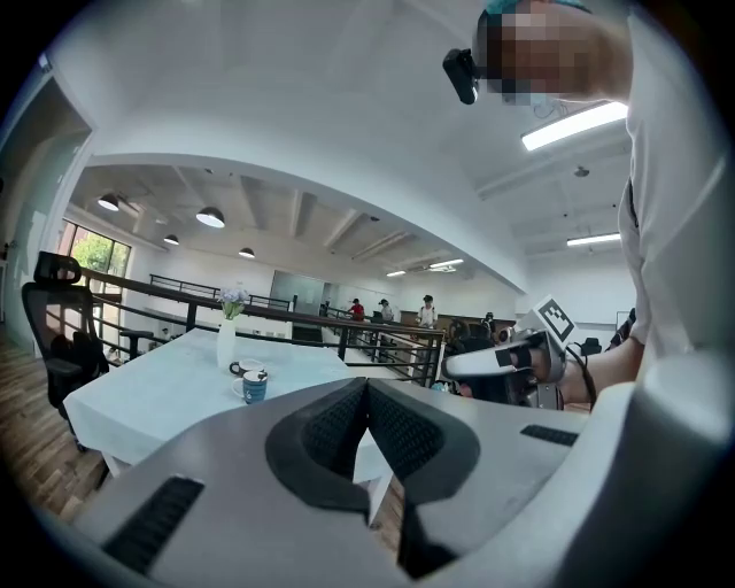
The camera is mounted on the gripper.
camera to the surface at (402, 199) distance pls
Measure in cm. about 183.9 centimeters
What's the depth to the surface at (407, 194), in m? about 1.882 meters
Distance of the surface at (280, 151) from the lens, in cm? about 124.8 centimeters
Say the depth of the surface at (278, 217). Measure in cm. about 461.3 centimeters
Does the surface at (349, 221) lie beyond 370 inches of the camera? no
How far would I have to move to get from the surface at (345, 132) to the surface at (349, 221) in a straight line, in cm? about 287.4 centimeters
